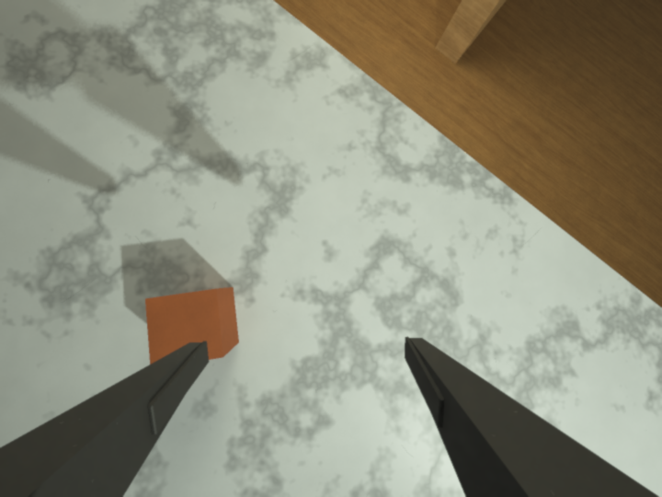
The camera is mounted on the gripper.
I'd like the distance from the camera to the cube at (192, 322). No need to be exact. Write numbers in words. one hundred seventy-seven millimetres
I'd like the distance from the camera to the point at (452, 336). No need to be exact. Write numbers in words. two hundred thirty-six millimetres
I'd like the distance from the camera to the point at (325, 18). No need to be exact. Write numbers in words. one thousand three hundred four millimetres
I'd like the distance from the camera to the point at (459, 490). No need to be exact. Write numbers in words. two hundred twenty-two millimetres
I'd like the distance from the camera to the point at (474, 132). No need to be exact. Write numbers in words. one thousand three hundred eleven millimetres
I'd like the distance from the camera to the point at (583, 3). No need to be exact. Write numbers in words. one thousand four hundred fifty-nine millimetres
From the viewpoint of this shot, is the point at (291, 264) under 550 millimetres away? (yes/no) yes
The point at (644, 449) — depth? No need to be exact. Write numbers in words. two hundred forty-one millimetres
